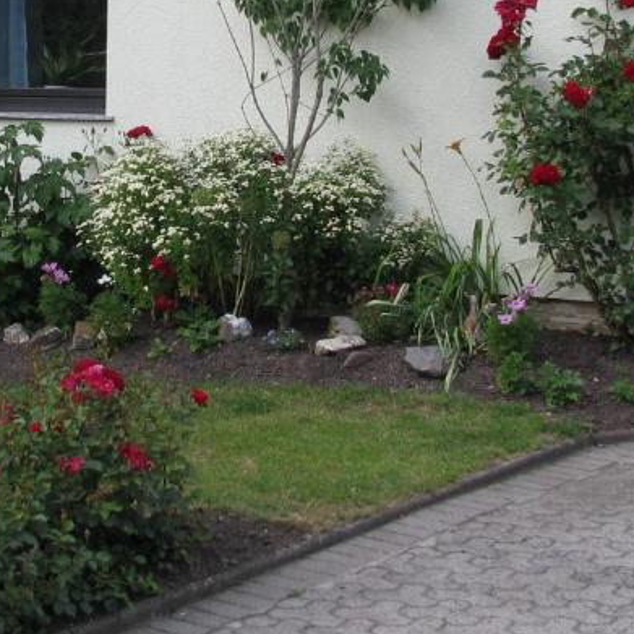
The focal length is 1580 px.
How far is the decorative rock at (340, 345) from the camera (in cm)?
827.3
